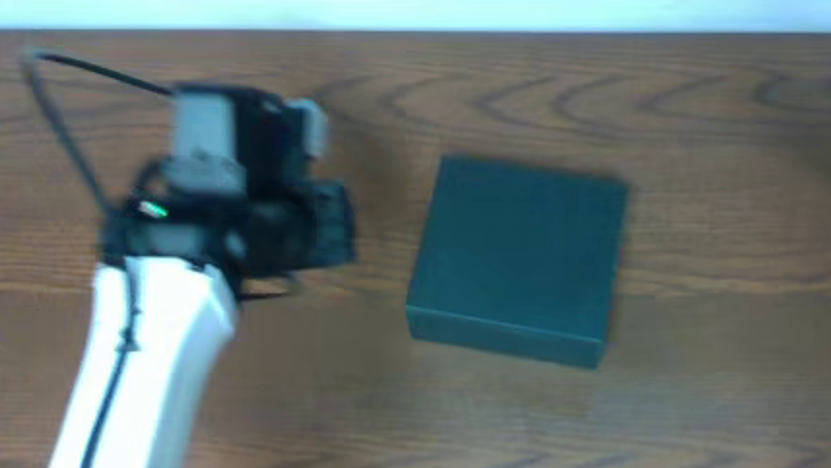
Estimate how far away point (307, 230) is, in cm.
66.7
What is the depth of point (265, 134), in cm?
60.1
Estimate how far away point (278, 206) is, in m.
0.638
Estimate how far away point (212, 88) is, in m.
0.558
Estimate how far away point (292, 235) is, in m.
0.645
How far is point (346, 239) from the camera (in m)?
0.683
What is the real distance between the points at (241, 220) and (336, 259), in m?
0.158
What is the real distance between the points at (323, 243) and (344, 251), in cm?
1.9
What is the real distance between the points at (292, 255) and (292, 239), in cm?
1.5
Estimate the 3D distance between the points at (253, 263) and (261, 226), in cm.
2.8
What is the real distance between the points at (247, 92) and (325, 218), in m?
0.126
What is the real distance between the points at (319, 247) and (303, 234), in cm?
2.9
